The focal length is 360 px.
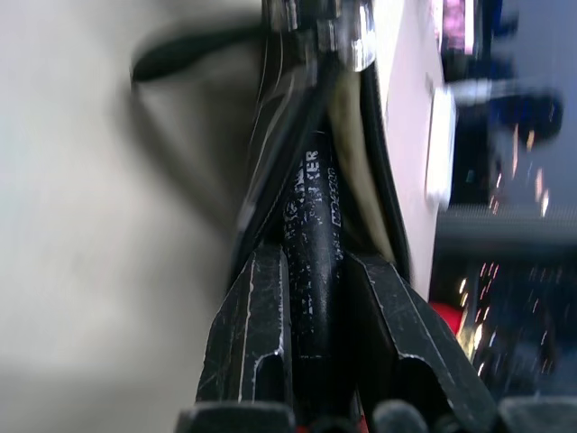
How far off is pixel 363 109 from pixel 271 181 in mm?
31

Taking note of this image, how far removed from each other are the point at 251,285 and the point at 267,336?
0.55 inches

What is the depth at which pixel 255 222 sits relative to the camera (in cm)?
9.5

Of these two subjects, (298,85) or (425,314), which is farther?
(298,85)

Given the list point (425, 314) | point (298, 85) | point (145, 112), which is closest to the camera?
point (425, 314)

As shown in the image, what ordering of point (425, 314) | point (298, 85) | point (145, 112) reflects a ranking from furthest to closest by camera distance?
point (145, 112) > point (298, 85) > point (425, 314)

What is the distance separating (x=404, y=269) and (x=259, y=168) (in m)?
0.048

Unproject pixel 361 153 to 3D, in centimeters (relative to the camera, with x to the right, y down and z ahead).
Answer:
(2.1, -1.7, 9.7)

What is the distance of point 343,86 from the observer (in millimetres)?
92

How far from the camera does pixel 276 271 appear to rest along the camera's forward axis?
3.03 inches

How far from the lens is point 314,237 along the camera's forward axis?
3.46 inches

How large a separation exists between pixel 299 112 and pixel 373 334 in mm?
56

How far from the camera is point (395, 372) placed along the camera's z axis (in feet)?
0.190

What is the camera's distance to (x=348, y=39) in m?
0.087

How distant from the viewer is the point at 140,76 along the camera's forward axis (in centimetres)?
12.1

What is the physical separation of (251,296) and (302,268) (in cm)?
2.1

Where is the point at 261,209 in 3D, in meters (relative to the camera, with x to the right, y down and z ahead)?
(-0.006, -0.002, 0.094)

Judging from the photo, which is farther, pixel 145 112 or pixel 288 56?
pixel 145 112

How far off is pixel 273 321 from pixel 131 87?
107mm

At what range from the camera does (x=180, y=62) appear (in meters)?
0.122

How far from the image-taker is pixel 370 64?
9.2 cm

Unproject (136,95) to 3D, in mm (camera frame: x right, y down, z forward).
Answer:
(-54, -44, 128)
